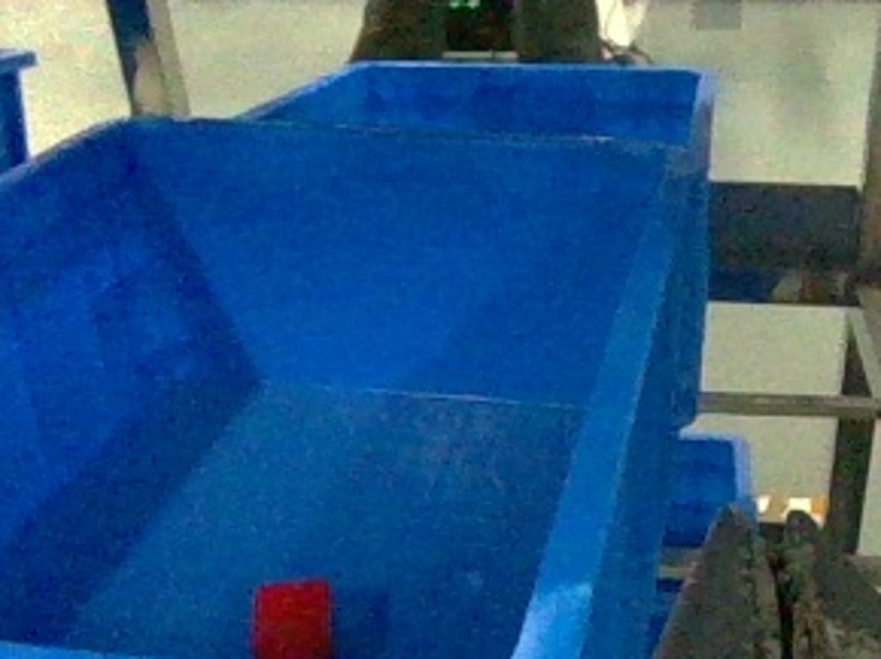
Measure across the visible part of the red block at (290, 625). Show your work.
Real span ≈ 3.1 cm
Edges: (253, 625), (332, 625)
Apparent span = 332 − 253 = 79 px
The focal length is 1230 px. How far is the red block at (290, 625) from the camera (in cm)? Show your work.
Depth = focal length × real span ÷ apparent span = 1230 × 3.1 ÷ 79 = 48.3 cm
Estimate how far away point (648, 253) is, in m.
0.524
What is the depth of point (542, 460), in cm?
68.0
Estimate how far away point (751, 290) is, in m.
1.009
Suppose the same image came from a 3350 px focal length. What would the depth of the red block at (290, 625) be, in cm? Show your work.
Depth = focal length × real span ÷ apparent span = 3350 × 3.1 ÷ 79 = 131.5 cm
